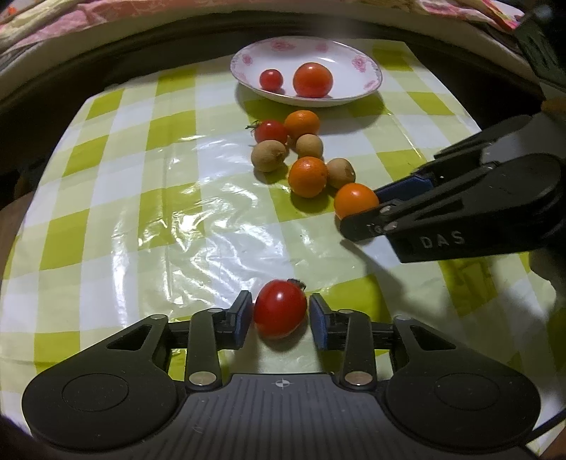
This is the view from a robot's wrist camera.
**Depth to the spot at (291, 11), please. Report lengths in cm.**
Approx. 27.6 cm

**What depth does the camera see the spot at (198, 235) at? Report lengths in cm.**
Approx. 18.4 cm

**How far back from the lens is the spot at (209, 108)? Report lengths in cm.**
Approx. 25.8 cm

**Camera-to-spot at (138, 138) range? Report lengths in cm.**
Approx. 23.4 cm

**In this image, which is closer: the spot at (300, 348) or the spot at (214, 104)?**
The spot at (300, 348)

